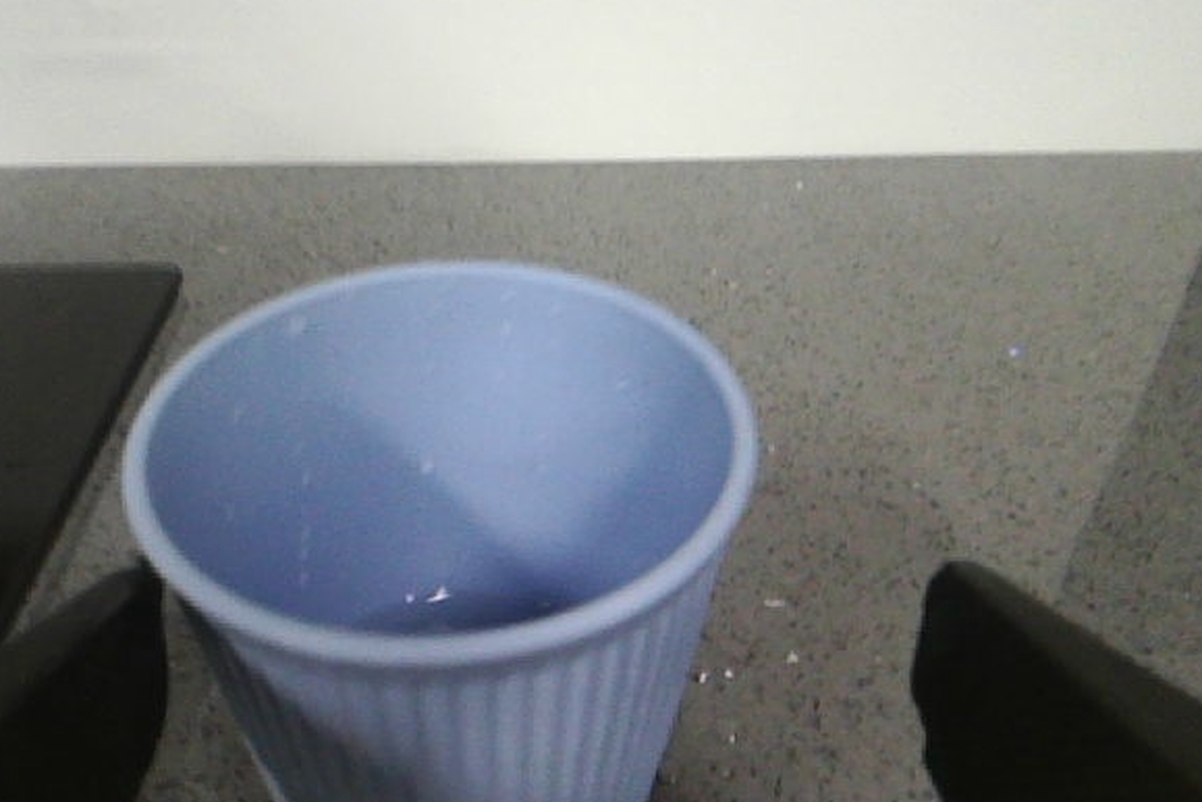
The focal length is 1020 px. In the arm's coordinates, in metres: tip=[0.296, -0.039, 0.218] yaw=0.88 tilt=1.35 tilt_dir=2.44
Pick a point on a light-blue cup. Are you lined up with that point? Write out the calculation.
Light-blue cup: pixel (436, 497)
Going straight down, the gripper lands at: (568, 650)
Gap right in the picture ≈ -0.021 m
Gap up in the picture ≈ 0.066 m
Picture right, in the arm's axes = (cos(yaw), sin(yaw)) = (cos(0.88), sin(0.88)) = (0.637, 0.771)
Picture up, in the arm's axes = (-sin(yaw), cos(yaw)) = (-0.771, 0.637)
Move = gap right · picture right + gap up · picture up = -0.021 · (0.637, 0.771) + 0.066 · (-0.771, 0.637) = (-0.064, 0.026) m
Goal = tip + move = (0.296, -0.039) + (-0.064, 0.026) = (0.232, -0.013) m
Length of the move = √((-0.064)² + 0.026²) = 0.069 m
Lined up (within 0.02 m)? 0.069 ≥ 0.02, so no
